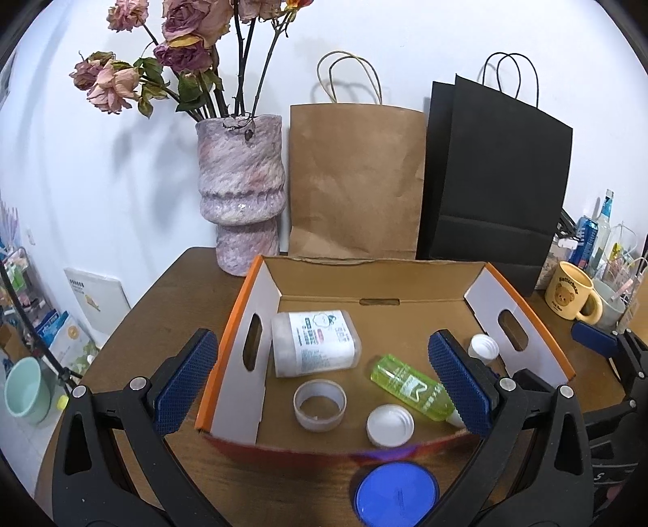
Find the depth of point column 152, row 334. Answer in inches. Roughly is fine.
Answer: 10 inches.
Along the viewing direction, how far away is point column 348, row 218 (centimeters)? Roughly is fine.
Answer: 36 centimeters.
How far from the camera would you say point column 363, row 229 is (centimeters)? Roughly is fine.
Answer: 36 centimeters.
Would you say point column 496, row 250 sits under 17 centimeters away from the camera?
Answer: No.
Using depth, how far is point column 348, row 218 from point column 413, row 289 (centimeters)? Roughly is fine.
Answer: 14 centimeters.
